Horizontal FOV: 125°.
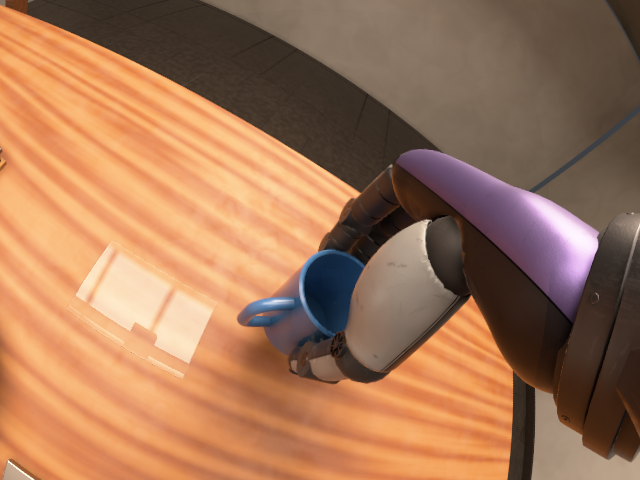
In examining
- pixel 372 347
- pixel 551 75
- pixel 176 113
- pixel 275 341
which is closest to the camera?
pixel 372 347

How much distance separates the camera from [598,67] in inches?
72.58

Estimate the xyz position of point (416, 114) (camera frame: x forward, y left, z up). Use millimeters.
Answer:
(3185, -1161, 1510)

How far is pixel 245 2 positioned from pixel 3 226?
11.833 ft

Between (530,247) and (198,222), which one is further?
(198,222)

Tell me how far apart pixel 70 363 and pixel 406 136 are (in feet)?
11.051

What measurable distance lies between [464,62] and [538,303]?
3482 millimetres

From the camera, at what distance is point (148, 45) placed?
1.734 m

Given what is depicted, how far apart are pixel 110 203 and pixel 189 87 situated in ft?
6.167

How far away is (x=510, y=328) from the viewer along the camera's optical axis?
8.1cm

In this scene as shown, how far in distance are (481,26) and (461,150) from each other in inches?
63.48

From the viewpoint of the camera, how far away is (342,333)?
0.537 ft

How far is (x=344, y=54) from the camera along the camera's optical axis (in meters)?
2.847

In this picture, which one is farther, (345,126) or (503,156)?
(503,156)

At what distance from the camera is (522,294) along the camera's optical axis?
7.7cm

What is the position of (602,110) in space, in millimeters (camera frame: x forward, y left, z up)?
(2169, -3503, 1606)

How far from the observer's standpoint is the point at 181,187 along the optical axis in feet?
1.210

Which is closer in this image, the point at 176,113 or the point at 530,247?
the point at 530,247

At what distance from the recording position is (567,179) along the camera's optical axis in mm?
2812

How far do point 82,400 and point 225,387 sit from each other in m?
0.160

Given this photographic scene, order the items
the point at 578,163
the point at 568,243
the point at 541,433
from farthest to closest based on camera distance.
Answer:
the point at 578,163 > the point at 541,433 > the point at 568,243

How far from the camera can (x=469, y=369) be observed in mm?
489

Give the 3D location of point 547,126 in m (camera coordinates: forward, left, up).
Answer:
(2.674, -2.812, 1.403)
